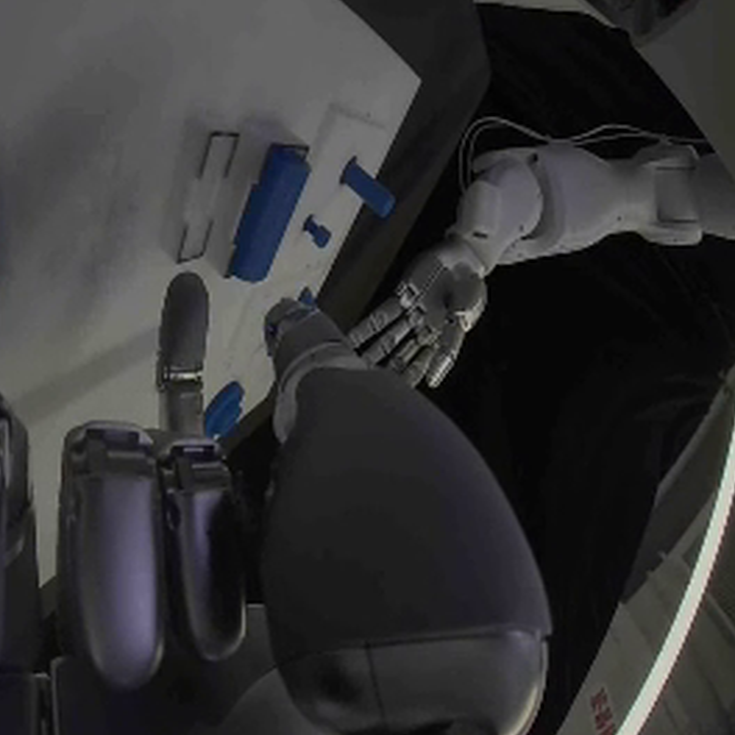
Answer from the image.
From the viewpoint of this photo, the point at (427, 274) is 47 cm away.
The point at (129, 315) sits 16 cm from the camera.
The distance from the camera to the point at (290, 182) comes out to 17 cm.
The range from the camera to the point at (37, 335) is 11 cm.
